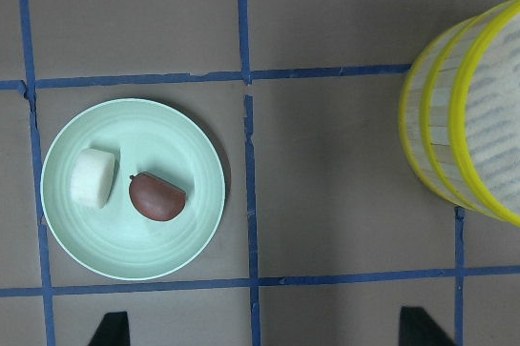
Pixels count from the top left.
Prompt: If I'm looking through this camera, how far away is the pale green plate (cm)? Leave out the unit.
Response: 51

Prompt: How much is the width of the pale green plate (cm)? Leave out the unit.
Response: 20

